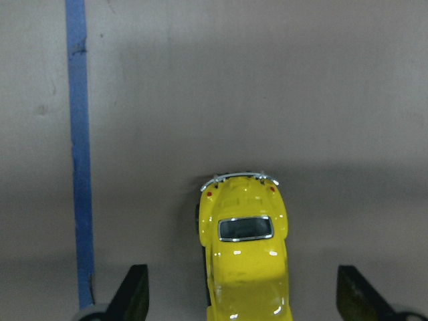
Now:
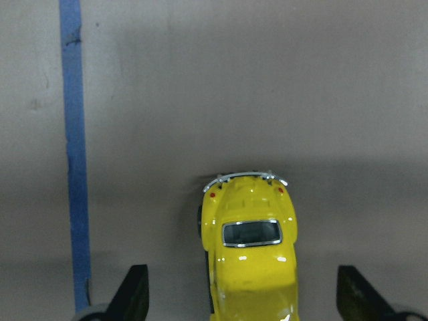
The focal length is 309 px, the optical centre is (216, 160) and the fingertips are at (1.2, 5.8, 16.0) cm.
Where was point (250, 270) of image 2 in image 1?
[244, 262]
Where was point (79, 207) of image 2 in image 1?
[84, 206]
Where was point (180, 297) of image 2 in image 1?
[179, 291]
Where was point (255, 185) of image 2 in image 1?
[248, 185]
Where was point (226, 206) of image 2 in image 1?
[222, 204]
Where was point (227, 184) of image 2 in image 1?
[223, 184]
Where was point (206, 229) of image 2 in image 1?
[204, 225]
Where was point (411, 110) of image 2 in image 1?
[393, 116]
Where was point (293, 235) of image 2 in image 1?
[284, 230]
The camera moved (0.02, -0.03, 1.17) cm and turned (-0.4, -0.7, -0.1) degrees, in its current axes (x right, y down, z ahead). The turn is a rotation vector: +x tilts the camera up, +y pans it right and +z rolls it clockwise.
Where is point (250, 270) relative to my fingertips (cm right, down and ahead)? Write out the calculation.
Match in image 1: (244, 262)
Lens distortion: small
Without the rotation = (244, 262) rotated by (0.4, 0.7, 0.1) degrees = (248, 260)
Parallax in y = 260 - 270 = -10 px
Pixels from centre = 260 - 160 = 100 px
Depth = (focal length * move down - pixels from centre * move ahead) / parallax = (309 * (-0.03) - 100 * 1.17) / (-10) = (-9.27 - 117) / (-10) = -126.27 / (-10) = 12.6 cm
Right of the camera = (x - centre x) * depth / focal length = (250 - 216) * 12.6 / 309 = 1.4 cm
Down from the camera = (y - centre y) * depth / focal length = (270 - 160) * 12.6 / 309 = 4.5 cm
From the fingertips = (right, down, depth) - fingertips = (1.4, 4.5, 12.6) - (1.2, 5.8, 16.0) = (0.2, -1.3, -3.4) cm
Between the fingers? maybe
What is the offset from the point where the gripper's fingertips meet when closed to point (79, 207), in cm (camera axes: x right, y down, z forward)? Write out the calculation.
Match in image 1: (84, 206)
Lens distortion: small
Without the rotation = (84, 206) rotated by (0.4, 0.7, 0.1) degrees = (88, 203)
Parallax in x = 88 - 79 = 9 px, too small to triangulate
Depth ~ 17.0 cm
Right of the camera = (x - centre x) * depth / focal length = (79 - 216) * 17.0 / 309 = -7.5 cm
Down from the camera = (y - centre y) * depth / focal length = (207 - 160) * 17.0 / 309 = 2.6 cm
From the fingertips = (right, down, depth) - fingertips = (-7.5, 2.6, 17.0) - (1.2, 5.8, 16.0) = (-8.7, -3.2, 1.0) cm
Between the fingers? no
